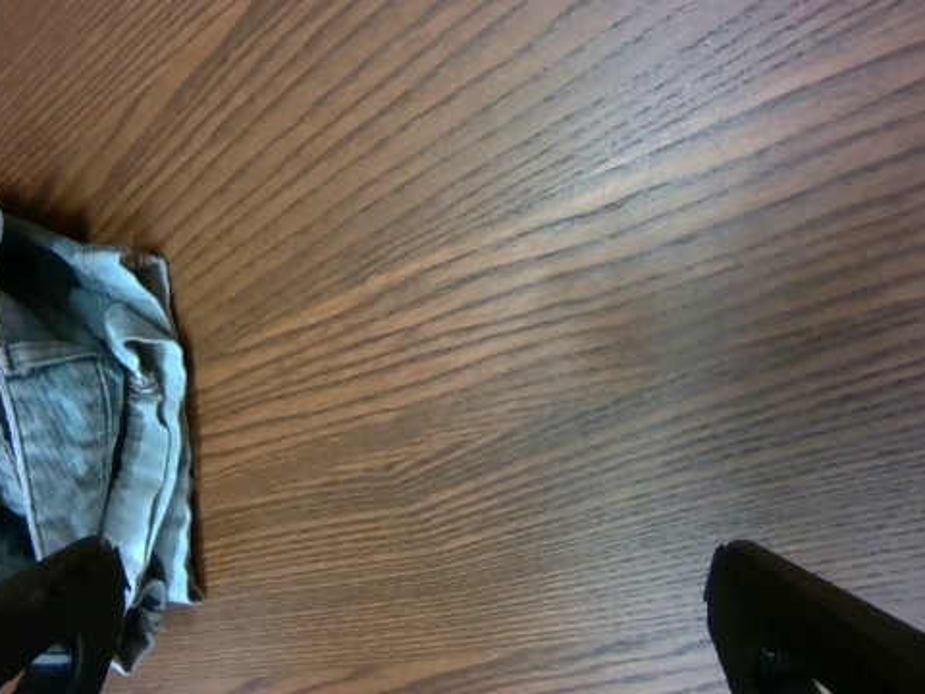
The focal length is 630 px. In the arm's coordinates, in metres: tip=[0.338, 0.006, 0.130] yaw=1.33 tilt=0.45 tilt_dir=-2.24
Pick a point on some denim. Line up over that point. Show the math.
Denim: at (6, 434)
Spot straight below the gripper: (579, 356)
Offset right in the picture ≈ -0.217 m
Offset up in the picture ≈ -0.041 m
Picture right, in the arm's axes = (cos(yaw), sin(yaw)) = (cos(1.33), sin(1.33)) = (0.238, 0.971)
Picture up, in the arm's axes = (-sin(yaw), cos(yaw)) = (-0.971, 0.238)
Move = offset right * picture right + offset up * picture up = -0.217 * (0.238, 0.971) + (-0.041) * (-0.971, 0.238) = (-0.012, -0.220) m
Goal = tip + move = (0.338, 0.006) + (-0.012, -0.220) = (0.326, -0.214) m
Distance to move = sqrt((-0.012)^2 + (-0.220)^2) = 0.220 m
Lined up already (within 0.02 m)? 0.220 >= 0.02, so no
